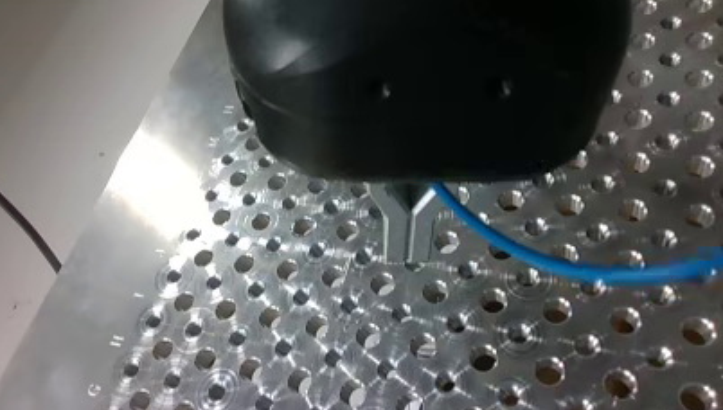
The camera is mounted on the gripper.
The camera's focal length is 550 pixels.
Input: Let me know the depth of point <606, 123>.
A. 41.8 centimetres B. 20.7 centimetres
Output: B.
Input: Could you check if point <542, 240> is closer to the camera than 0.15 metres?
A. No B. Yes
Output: A.
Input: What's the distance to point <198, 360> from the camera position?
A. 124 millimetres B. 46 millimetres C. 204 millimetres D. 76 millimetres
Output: C.
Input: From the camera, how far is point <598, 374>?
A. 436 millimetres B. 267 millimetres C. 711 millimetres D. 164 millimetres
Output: D.
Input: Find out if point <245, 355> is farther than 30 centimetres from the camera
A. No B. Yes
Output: A.
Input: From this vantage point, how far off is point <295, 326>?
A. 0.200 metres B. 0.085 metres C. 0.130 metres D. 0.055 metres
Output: A.
